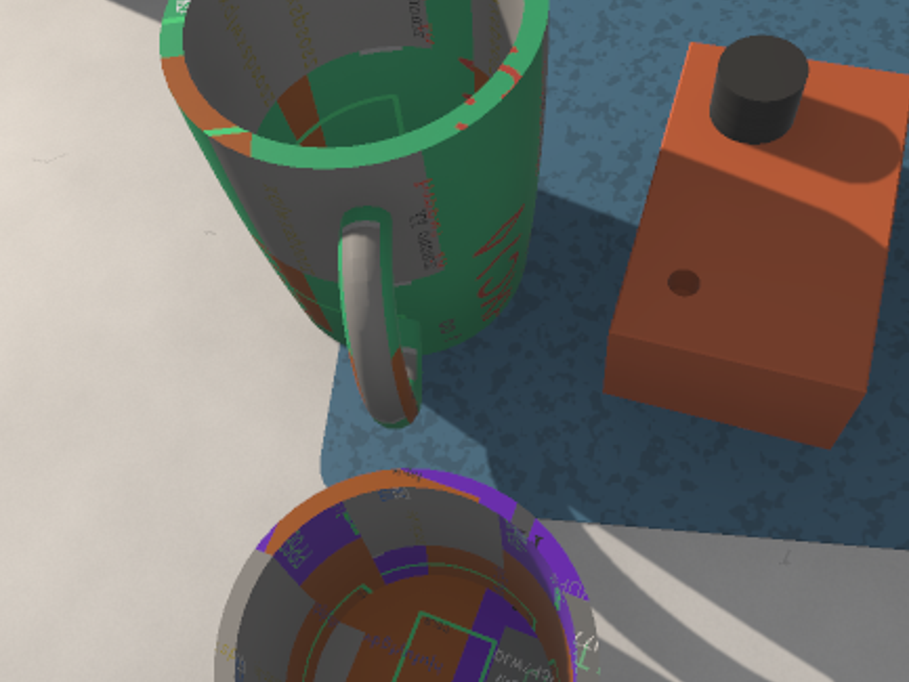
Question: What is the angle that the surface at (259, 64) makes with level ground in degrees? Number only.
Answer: 87

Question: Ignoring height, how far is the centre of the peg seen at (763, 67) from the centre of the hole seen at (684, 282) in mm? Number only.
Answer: 50

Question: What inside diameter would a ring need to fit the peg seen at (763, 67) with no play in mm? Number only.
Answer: 19

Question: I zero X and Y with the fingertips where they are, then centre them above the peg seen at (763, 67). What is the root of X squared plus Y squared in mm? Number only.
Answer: 175

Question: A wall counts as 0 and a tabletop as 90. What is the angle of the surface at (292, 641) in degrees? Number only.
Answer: 6

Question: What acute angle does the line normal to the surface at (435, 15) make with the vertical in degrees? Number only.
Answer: 87

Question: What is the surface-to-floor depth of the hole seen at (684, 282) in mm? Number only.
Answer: 9

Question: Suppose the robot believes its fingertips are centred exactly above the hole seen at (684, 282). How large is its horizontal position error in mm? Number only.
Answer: 125

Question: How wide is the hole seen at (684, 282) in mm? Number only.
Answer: 7

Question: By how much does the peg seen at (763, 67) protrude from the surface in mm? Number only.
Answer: 15

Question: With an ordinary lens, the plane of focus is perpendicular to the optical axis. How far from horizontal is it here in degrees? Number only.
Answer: 28

